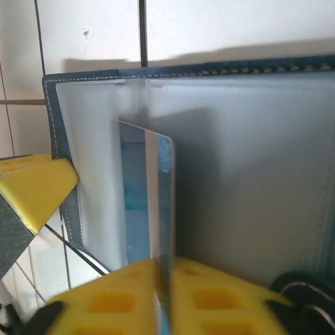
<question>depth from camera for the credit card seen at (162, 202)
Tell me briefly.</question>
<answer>Looking through the camera, the credit card seen at (162, 202) is about 9.4 centimetres away.</answer>
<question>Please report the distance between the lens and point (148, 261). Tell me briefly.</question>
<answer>Relative to the camera, point (148, 261) sits at a depth of 8.5 centimetres.</answer>
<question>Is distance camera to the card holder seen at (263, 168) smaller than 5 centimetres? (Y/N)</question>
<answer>N.</answer>
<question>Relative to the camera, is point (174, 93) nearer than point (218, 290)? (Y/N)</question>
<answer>N.</answer>
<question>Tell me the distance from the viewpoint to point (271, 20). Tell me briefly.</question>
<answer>In this image, the depth of point (271, 20) is roughly 6.8 centimetres.</answer>
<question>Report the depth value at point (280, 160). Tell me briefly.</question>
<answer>The depth of point (280, 160) is 7.1 centimetres.</answer>
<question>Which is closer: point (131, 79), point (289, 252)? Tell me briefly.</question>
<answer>Depth-wise, of point (131, 79) and point (289, 252), the nearer is point (289, 252).</answer>
